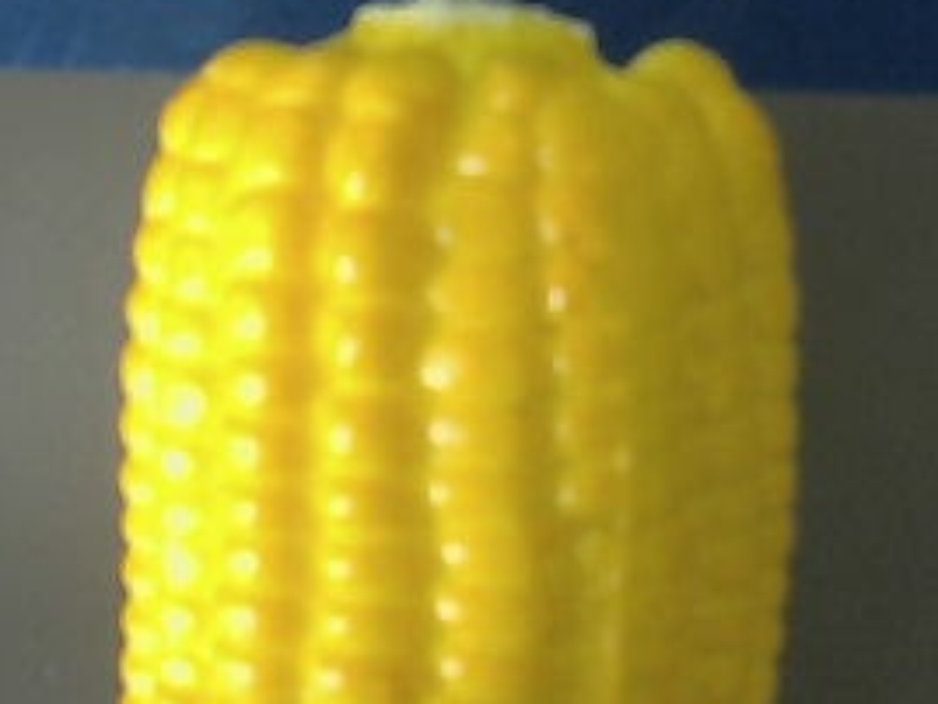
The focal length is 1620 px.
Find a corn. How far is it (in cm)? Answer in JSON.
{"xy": [456, 481], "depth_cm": 11.0}
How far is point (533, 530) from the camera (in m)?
0.110
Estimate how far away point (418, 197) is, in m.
0.110
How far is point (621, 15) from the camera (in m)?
0.150
